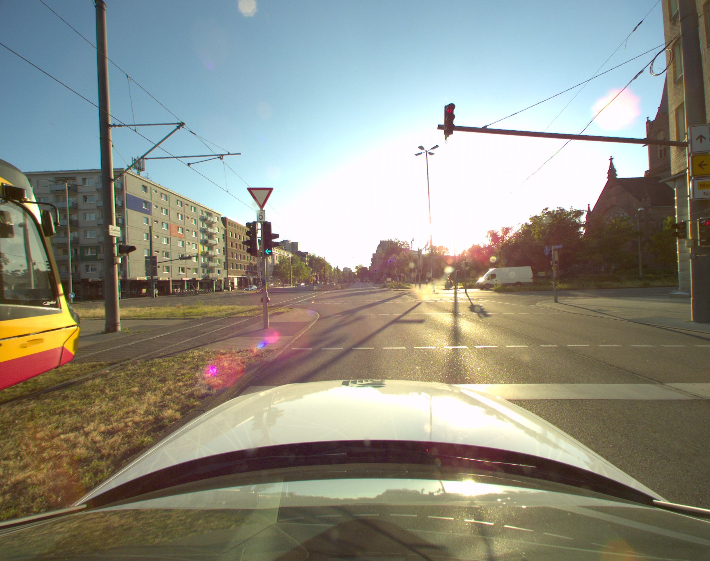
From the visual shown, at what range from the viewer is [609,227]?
44.6 meters

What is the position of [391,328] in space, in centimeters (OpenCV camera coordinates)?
(100, 154, 840)

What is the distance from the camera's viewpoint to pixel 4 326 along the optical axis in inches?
131

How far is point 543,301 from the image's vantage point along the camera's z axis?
57.0 feet

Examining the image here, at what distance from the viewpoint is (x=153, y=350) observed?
645 cm

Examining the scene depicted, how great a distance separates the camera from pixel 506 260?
7333cm

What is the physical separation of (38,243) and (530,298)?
2268 centimetres

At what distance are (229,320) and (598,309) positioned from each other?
16.3 meters

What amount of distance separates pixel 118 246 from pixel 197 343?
5103mm

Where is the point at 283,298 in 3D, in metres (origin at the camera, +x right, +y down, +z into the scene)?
(-7.23, 1.87, 24.96)

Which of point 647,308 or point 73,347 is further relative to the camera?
point 647,308

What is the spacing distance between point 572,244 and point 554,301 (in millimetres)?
43363

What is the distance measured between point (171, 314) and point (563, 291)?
1202 inches

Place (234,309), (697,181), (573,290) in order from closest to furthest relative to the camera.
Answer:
(697,181) < (234,309) < (573,290)

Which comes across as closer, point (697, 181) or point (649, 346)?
point (649, 346)

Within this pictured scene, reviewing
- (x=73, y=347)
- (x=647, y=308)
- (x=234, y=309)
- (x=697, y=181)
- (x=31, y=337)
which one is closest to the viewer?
(x=31, y=337)

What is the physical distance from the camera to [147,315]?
12664 millimetres

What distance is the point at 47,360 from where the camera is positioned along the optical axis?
3888mm

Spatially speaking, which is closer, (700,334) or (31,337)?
(31,337)

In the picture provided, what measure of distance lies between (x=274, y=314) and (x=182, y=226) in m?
57.2

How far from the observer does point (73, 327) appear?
432cm

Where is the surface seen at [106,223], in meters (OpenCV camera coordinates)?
(-8.50, -1.85, 8.93)

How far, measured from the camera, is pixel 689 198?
8073mm
